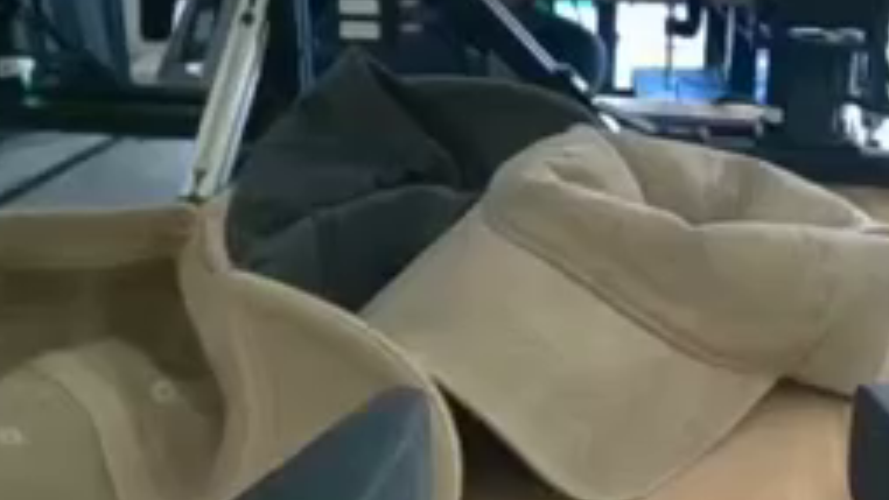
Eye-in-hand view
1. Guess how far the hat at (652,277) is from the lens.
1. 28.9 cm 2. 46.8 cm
2
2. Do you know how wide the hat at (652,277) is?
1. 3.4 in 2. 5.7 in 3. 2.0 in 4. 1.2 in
2
